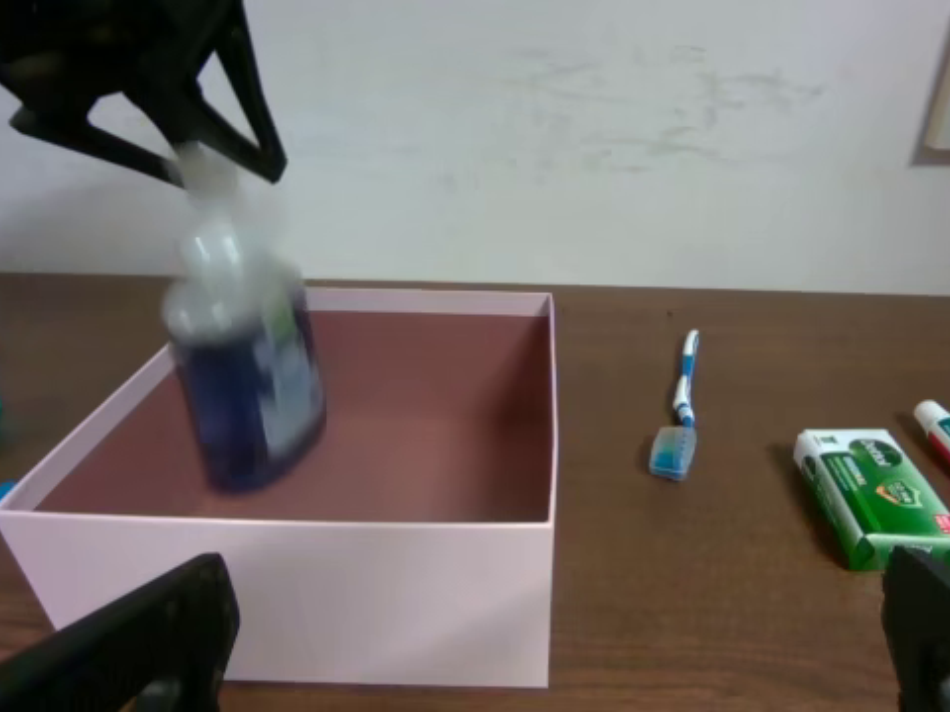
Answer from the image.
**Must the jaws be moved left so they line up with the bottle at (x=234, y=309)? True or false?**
True.

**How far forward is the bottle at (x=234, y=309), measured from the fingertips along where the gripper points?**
20.1 cm.

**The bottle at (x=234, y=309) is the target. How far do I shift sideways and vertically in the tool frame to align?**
Left by 14.2 cm, down by 3.2 cm.

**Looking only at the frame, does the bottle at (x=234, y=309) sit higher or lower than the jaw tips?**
Higher.

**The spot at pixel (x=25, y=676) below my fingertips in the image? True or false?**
True.

